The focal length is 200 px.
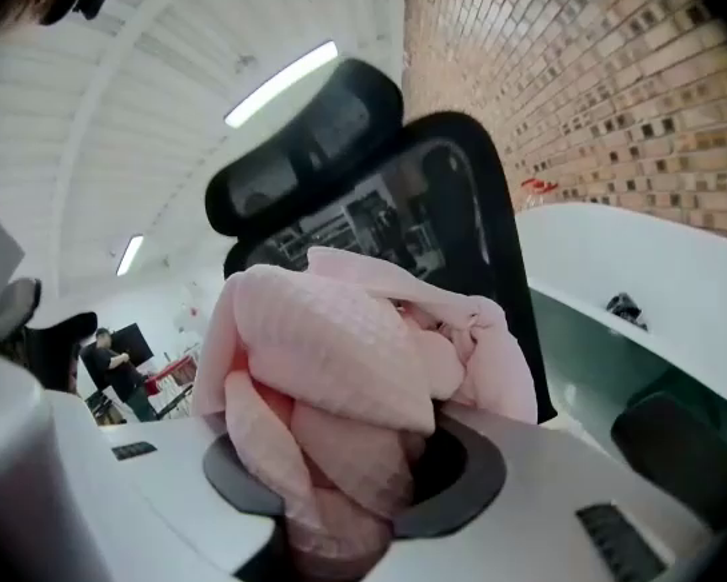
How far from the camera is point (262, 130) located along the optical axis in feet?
6.772

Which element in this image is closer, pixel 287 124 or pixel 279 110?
pixel 287 124

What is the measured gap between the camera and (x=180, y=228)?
3.040 metres

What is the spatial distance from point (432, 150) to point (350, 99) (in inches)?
5.09

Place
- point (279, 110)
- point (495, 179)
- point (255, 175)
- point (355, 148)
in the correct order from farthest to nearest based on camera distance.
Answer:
point (279, 110), point (255, 175), point (355, 148), point (495, 179)

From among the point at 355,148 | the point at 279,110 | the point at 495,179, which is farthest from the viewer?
the point at 279,110

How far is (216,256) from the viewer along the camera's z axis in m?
4.640

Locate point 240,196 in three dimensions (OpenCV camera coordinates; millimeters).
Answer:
(-210, -160, 289)

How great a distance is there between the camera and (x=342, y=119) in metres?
0.220

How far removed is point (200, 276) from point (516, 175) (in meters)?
6.152

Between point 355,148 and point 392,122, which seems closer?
point 392,122

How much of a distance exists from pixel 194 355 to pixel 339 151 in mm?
4101

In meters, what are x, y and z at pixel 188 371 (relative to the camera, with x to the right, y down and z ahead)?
(-2.445, 1.158, 2.171)

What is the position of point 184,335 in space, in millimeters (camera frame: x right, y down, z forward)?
(-3358, 871, 2979)

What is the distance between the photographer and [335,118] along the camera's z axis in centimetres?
22.2

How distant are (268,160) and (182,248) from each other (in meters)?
5.620

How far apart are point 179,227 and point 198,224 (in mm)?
459

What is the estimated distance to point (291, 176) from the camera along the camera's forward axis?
0.922 feet

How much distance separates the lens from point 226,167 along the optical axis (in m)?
0.283

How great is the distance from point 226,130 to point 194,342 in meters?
3.552

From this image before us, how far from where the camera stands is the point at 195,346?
3013 millimetres

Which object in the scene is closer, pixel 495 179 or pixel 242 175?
pixel 495 179

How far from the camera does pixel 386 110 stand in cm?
19.4
